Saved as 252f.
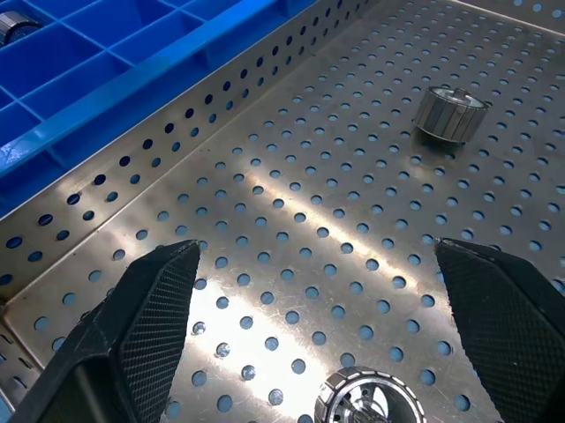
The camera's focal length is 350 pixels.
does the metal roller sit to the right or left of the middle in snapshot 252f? Right
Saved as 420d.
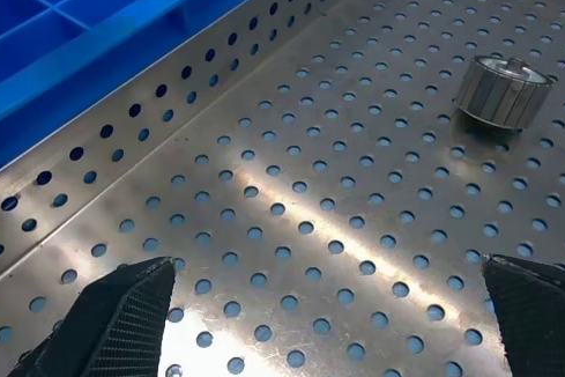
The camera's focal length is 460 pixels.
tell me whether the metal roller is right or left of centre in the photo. Right
